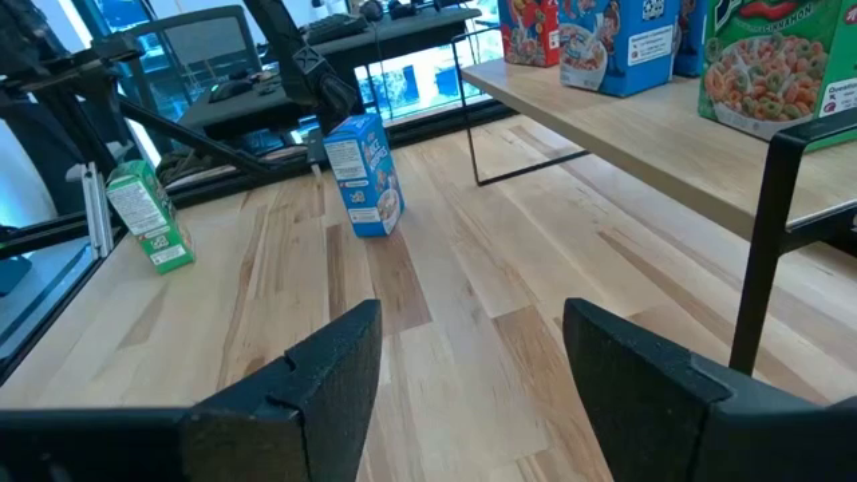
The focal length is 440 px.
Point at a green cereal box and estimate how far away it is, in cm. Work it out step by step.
Pixel: (138, 198)
Endpoints: (120, 164), (175, 267)
Apparent size = √((175 - 120)² + (267 - 164)²) = 117 px
True size ≈ 13.4 cm
Distance = focal length × true size / apparent size = 440 × 13.4 / 117 = 50.4 cm
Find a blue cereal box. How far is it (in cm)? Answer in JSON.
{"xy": [355, 142], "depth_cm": 44.4}
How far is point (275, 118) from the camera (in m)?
1.057
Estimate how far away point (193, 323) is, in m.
0.434
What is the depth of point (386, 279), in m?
0.433
